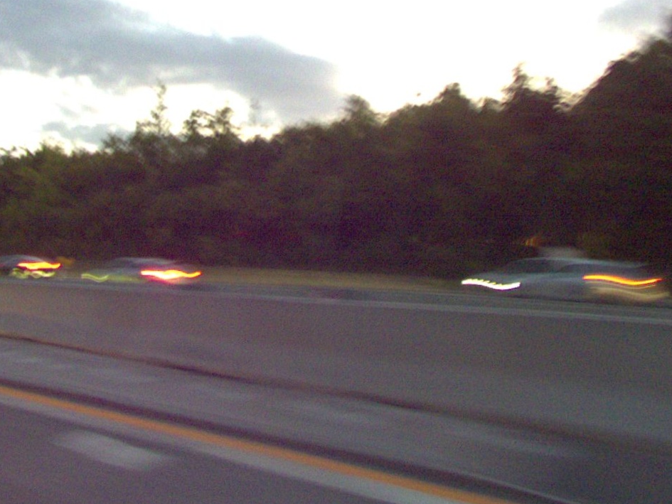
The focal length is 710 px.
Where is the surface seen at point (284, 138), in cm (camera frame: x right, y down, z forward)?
(-419, -884, 5715)

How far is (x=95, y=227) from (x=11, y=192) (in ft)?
65.0

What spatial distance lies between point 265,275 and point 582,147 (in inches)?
668

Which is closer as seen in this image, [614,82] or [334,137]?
[614,82]

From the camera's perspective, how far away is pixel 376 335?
647cm

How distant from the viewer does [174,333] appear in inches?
316

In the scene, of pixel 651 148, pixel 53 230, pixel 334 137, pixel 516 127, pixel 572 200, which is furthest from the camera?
pixel 53 230

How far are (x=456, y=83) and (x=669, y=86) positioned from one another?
56.9 feet

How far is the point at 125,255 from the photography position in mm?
50155

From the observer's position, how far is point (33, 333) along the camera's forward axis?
9.66 m

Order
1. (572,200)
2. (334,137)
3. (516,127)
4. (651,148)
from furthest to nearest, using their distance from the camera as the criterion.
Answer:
(334,137) → (516,127) → (572,200) → (651,148)

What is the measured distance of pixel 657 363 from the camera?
17.2 ft

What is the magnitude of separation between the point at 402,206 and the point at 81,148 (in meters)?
37.1

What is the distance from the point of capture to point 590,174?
1359 inches

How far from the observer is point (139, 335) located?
8.32 meters

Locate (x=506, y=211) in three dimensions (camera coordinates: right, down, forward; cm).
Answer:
(819, -196, 3685)

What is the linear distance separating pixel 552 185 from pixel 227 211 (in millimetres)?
19417

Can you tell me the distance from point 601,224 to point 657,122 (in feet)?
17.5

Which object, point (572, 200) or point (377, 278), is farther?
point (377, 278)

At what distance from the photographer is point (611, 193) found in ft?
108

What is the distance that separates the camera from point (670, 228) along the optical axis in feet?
106

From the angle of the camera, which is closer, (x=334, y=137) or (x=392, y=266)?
(x=392, y=266)

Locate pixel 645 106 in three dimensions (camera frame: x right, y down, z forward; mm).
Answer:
(12747, -5956, 32387)
